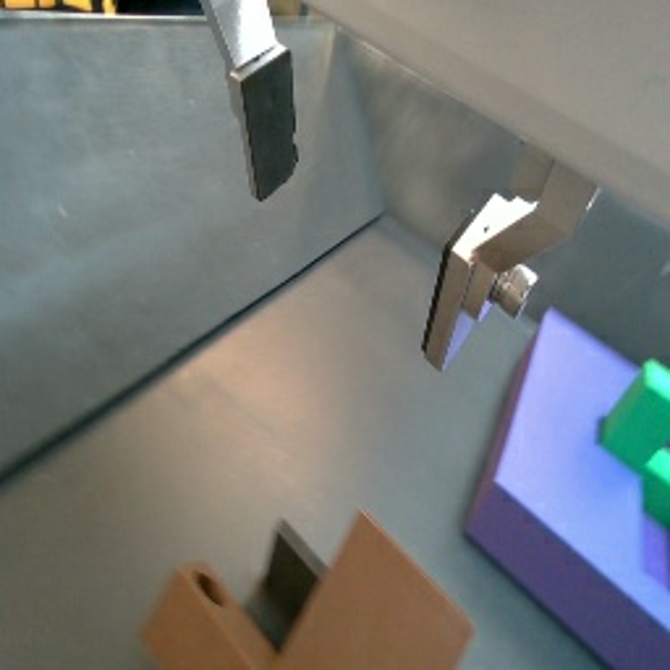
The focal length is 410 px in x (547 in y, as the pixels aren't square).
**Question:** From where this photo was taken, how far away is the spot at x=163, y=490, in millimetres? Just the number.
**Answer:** 269

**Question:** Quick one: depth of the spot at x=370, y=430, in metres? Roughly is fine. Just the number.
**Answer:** 0.35

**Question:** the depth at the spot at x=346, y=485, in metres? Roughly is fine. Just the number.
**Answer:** 0.31

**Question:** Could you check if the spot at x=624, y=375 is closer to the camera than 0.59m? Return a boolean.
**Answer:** true

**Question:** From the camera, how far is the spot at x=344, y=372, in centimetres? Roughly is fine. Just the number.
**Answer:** 38

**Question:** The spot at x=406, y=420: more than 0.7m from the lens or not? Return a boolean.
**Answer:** false

